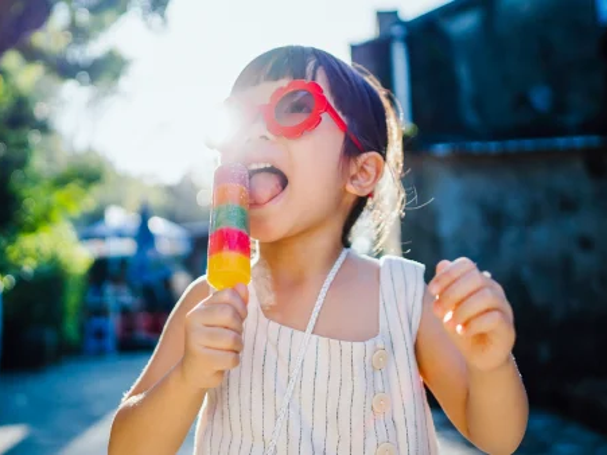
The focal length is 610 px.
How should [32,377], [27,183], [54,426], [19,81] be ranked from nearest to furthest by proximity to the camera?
[54,426], [32,377], [27,183], [19,81]

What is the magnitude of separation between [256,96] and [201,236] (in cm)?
2617

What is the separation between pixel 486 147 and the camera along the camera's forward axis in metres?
6.79

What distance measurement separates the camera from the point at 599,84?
7387 millimetres

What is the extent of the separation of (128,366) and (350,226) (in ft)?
28.3

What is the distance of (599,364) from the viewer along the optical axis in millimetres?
6850

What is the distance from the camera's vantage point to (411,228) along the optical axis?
21.5 ft

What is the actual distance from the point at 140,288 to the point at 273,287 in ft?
42.8

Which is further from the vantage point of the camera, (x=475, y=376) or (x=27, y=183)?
(x=27, y=183)

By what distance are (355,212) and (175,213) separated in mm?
52681

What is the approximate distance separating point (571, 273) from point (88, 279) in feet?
37.7

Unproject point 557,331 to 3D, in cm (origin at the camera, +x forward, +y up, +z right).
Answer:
(678, -115, 280)

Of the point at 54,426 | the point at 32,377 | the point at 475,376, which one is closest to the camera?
the point at 475,376

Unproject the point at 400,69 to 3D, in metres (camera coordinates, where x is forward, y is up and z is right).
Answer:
(7.21, 1.85, 1.14)

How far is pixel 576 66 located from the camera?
7.45 meters

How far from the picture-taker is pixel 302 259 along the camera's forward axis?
5.83ft

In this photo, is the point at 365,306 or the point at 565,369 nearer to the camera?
the point at 365,306

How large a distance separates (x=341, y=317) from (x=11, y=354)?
944 cm

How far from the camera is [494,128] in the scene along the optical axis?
7307mm

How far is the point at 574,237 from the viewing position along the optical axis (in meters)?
6.88

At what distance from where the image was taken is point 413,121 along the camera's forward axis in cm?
716

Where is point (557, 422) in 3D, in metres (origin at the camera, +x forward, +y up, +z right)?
(5.56, -1.75, 2.29)

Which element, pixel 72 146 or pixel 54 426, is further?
pixel 72 146
